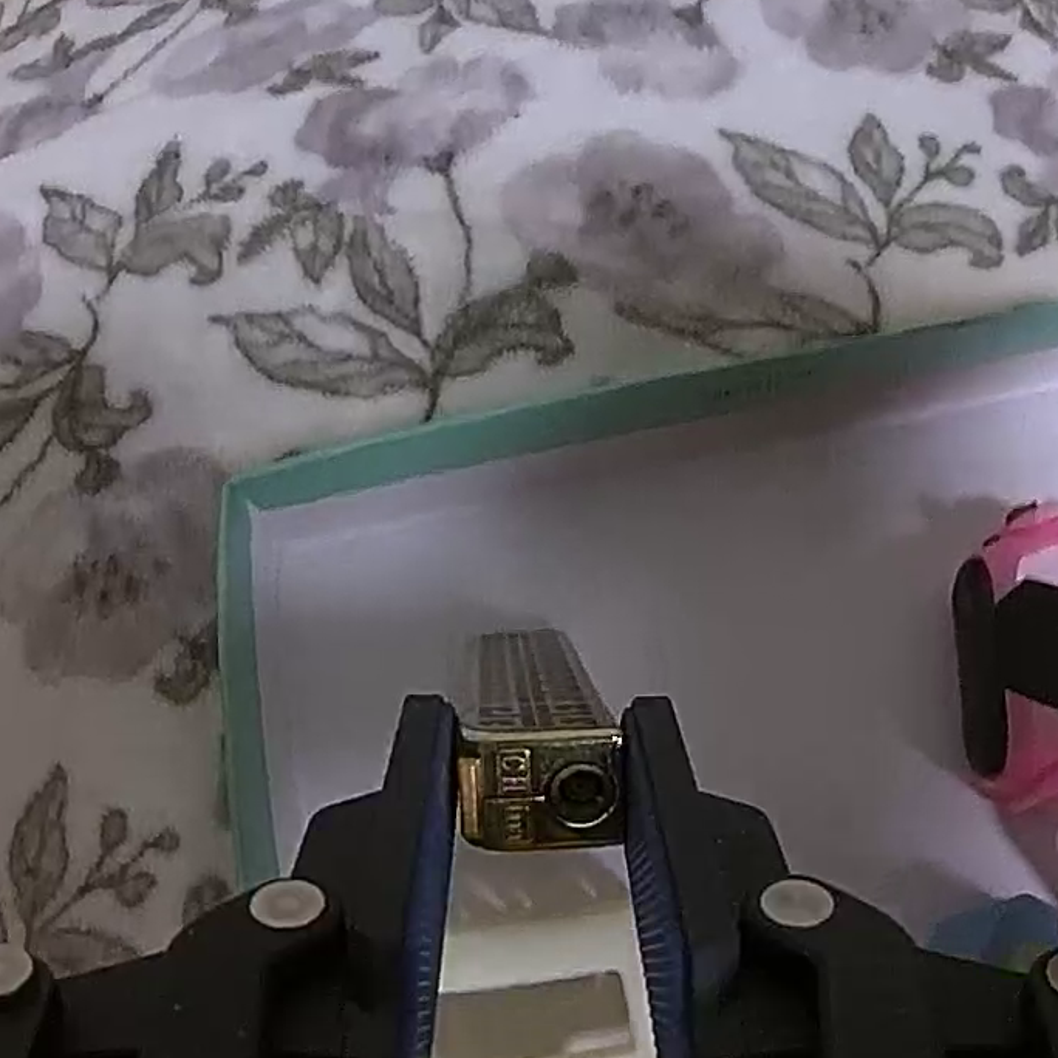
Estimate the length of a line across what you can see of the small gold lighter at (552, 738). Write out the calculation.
Actual size ≈ 1.9 cm
Endpoints: (461, 743), (618, 735)
Apparent size = √((618 − 461)² + (743 − 735)²) = 157 px
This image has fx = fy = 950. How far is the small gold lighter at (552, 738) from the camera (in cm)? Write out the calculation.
Distance = focal length × actual size / apparent size = 950 × 1.9 / 157 = 11.5 cm
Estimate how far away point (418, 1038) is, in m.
0.071
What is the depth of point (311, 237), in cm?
25.2
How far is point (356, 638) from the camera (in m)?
0.199
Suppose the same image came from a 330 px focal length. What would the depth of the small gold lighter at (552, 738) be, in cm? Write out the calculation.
Distance = focal length × actual size / apparent size = 330 × 1.9 / 157 = 4.0 cm
